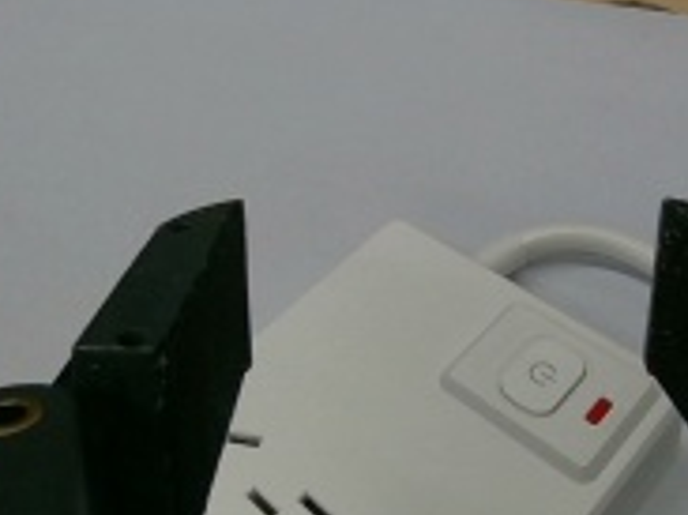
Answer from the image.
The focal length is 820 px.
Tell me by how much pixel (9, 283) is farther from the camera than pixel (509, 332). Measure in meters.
0.073 m.
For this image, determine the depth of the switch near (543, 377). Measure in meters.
0.172 m.
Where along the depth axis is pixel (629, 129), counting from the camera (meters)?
0.256 m.
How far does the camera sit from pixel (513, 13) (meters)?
0.311 m.
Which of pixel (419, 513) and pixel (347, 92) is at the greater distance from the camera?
Pixel (347, 92).
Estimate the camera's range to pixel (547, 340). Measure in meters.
0.179 m.
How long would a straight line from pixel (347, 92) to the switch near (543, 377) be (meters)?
0.153 m.
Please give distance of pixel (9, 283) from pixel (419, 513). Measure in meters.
0.156 m.
